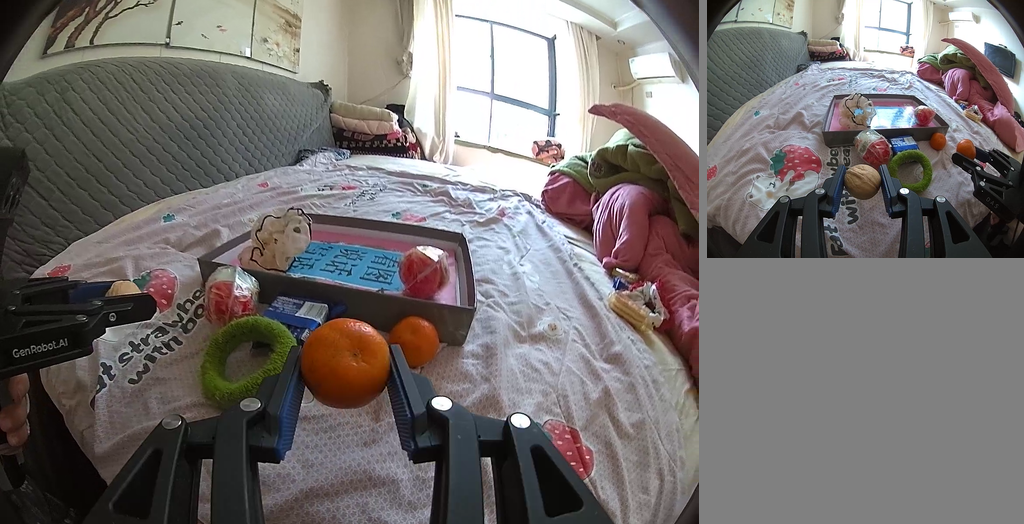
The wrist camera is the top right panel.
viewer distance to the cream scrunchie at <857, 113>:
28 cm
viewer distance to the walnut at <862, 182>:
9 cm
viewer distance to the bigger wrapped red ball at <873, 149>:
18 cm
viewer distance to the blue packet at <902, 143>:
22 cm
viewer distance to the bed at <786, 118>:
31 cm
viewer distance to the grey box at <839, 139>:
24 cm
